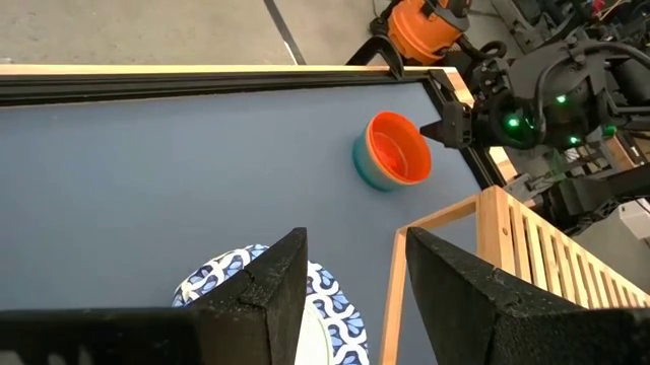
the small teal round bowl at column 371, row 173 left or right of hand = right
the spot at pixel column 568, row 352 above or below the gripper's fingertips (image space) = below
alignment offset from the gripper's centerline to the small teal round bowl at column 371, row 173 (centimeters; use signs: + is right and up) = [5, -10]
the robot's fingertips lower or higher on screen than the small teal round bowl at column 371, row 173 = lower
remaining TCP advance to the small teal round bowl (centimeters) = 37
